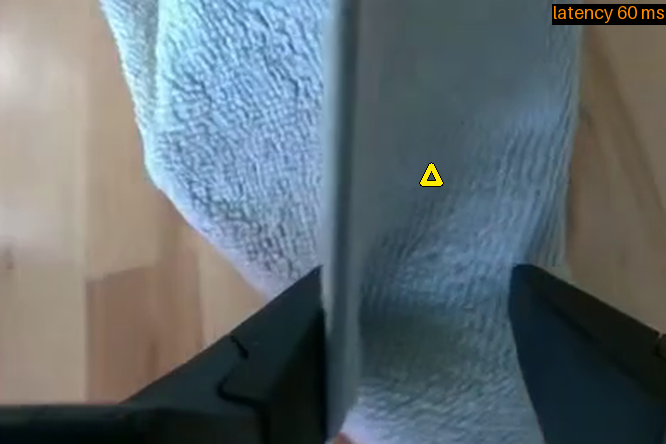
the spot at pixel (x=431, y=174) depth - 120mm
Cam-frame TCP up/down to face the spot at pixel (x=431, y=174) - up
